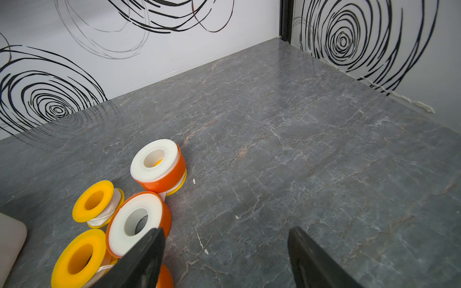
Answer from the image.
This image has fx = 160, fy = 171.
If the roll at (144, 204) were exchanged with the yellow spool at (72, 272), would the roll have to travel leftward in the camera's view? yes
If I rotate the picture 270 degrees clockwise, is the gripper above or below the yellow spool? above
Which of the gripper's sides, left or right, faces away from the roll from the wrist camera's view? right
